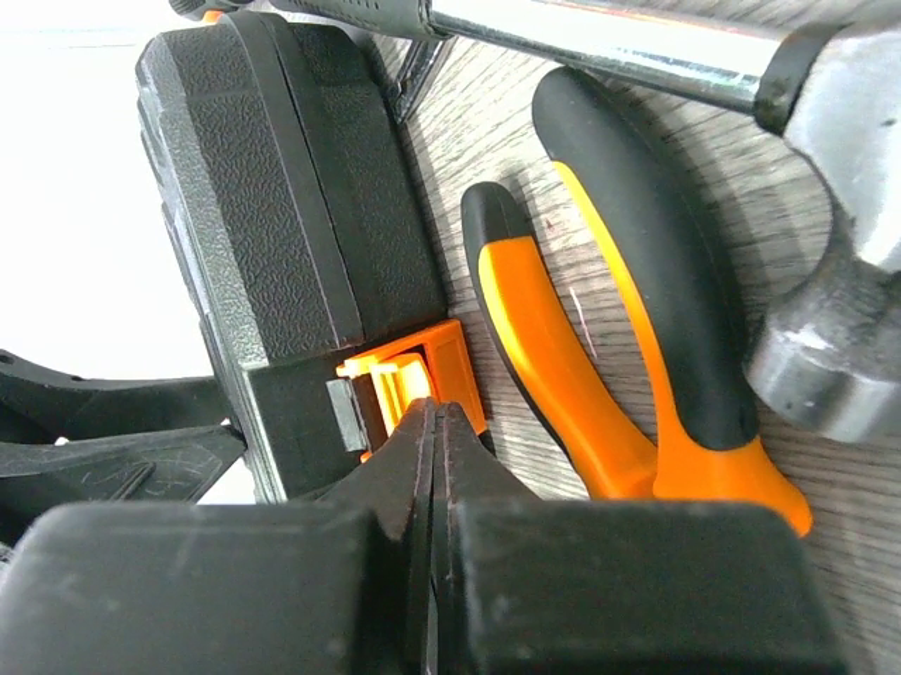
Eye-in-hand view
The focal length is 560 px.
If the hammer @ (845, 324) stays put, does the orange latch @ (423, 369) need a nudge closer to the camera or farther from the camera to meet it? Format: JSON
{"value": "closer"}
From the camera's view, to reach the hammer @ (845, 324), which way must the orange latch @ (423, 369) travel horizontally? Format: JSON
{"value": "right"}
